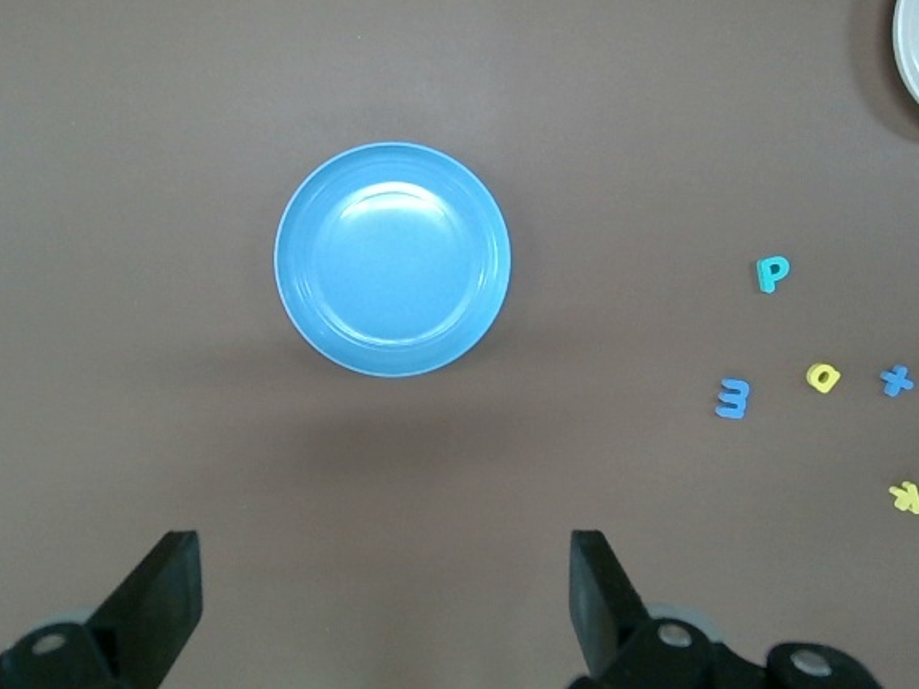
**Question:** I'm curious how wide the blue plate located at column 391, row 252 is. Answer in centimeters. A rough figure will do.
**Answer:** Probably around 20 centimeters.

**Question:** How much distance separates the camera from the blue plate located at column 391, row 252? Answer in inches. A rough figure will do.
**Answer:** Around 21 inches.

